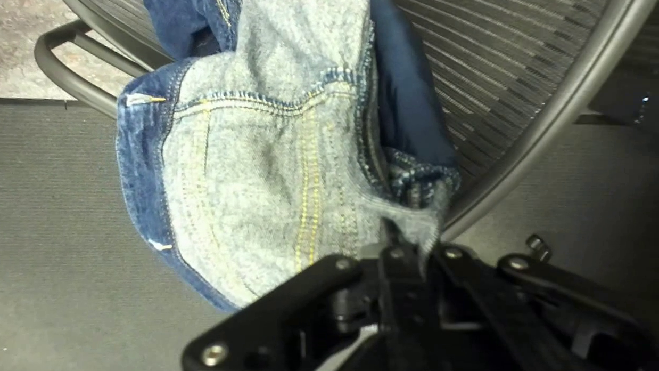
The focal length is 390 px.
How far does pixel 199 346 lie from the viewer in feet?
0.29

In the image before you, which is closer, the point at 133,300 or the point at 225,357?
the point at 225,357

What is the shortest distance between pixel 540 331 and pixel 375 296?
49 mm

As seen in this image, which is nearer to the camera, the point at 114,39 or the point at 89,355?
the point at 114,39

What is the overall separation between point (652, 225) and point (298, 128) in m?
1.85

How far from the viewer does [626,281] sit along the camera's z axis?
1640 millimetres

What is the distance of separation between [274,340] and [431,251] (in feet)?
0.21

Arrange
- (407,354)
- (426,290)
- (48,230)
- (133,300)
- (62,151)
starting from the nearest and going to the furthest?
(407,354) → (426,290) → (62,151) → (48,230) → (133,300)

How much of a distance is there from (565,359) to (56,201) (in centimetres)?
155.1

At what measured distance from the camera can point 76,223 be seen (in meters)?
1.34

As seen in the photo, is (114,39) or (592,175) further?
(592,175)

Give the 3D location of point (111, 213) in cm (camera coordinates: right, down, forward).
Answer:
(-74.1, 9.5, 132.7)

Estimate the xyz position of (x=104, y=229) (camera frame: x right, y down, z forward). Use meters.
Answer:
(-0.779, 0.152, 1.352)

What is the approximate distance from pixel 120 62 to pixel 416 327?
76.6cm

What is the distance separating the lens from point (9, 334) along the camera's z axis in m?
1.54

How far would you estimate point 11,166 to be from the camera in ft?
4.07

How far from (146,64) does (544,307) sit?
735mm

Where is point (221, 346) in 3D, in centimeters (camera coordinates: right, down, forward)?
(-2.4, 3.6, 8.7)

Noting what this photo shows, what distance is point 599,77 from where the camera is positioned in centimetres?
28.1

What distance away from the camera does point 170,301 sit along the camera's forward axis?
1.51 m

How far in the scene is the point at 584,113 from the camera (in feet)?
4.35

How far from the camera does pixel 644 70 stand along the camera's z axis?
1098mm

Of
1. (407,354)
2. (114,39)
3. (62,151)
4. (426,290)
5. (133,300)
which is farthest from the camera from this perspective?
(133,300)
